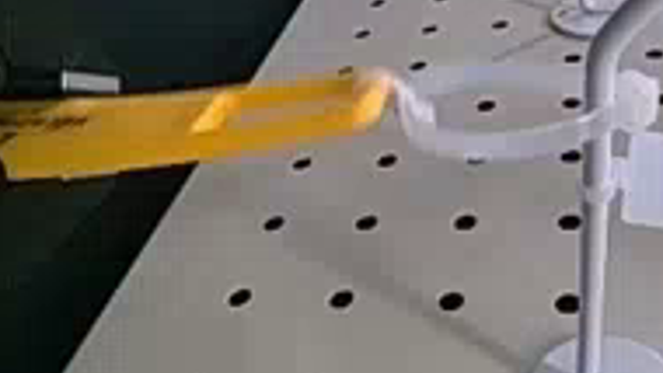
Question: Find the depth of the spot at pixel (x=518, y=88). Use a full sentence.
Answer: The spot at pixel (x=518, y=88) appears at a camera distance of 244 millimeters.

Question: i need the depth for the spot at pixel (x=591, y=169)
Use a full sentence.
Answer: The picture puts the spot at pixel (x=591, y=169) at a depth of 112 millimeters.

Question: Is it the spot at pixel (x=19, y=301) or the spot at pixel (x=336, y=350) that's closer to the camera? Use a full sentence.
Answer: Of the spot at pixel (x=19, y=301) and the spot at pixel (x=336, y=350), the shallower in depth is the spot at pixel (x=336, y=350).

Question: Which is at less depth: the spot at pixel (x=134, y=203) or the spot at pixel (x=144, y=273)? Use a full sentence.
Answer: In the depth comparison of the spot at pixel (x=134, y=203) and the spot at pixel (x=144, y=273), the closer one is the spot at pixel (x=144, y=273).

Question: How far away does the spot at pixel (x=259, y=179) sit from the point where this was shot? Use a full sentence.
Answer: From where the picture was taken, the spot at pixel (x=259, y=179) is about 250 millimeters away.

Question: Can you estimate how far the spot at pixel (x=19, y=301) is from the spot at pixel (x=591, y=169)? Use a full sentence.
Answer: The estimated distance from the spot at pixel (x=19, y=301) to the spot at pixel (x=591, y=169) is 201 millimeters.

